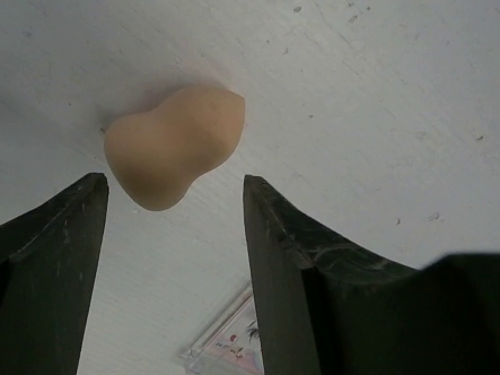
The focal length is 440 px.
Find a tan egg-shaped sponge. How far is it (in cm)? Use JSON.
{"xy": [158, 149], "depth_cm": 15.5}
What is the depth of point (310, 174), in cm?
20.6
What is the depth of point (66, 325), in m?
0.103
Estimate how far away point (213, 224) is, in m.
0.210
